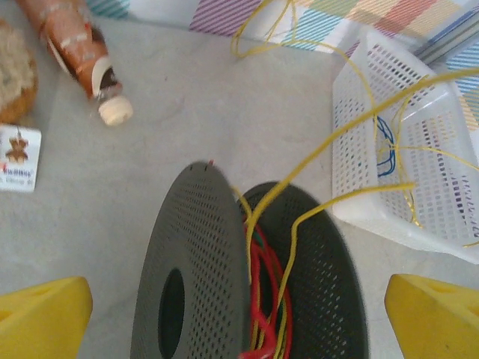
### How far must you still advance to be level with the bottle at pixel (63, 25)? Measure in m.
0.24 m

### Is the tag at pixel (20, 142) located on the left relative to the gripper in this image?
yes

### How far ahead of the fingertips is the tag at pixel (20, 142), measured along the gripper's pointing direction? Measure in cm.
17 cm

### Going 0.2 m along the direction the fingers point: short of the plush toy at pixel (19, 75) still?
no

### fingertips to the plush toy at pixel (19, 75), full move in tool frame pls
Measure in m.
left: 0.17 m / up: 0.05 m / forward: 0.17 m

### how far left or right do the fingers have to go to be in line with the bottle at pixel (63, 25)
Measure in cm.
left: 16 cm

